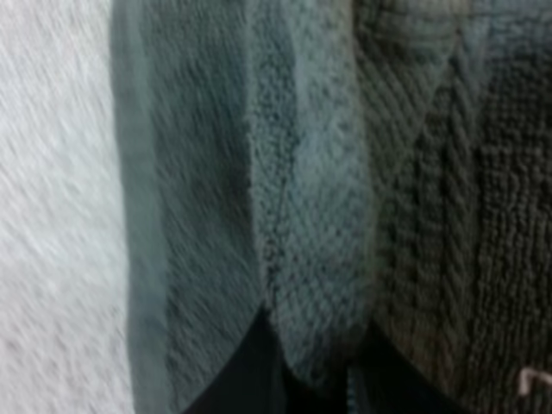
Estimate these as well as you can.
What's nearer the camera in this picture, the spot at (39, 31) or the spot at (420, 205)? The spot at (420, 205)
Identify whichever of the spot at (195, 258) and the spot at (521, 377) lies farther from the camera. The spot at (195, 258)
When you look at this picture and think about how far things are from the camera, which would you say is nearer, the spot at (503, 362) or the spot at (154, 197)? The spot at (503, 362)
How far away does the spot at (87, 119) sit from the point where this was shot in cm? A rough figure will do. 17cm
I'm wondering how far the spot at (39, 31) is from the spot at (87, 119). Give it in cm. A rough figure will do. 3cm
